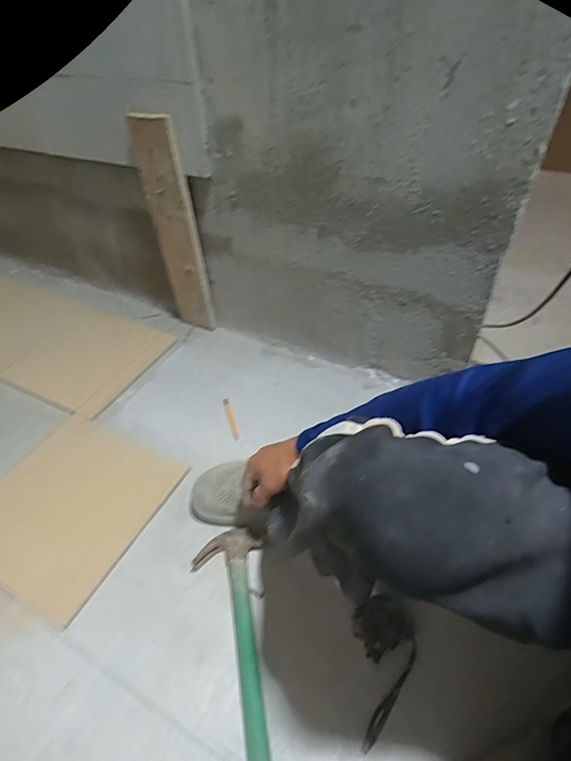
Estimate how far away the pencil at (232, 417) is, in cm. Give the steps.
Edges: (225, 398), (237, 440)
Real size across the line of sight: about 9.0 cm
Size in pixels = sqrt((237 - 225)^2 + (440 - 398)^2) = 44 px
Focal length: about 420 px
Depth = focal length * real size / size in pixels = 420 * 9.0 / 44 = 85.9 cm
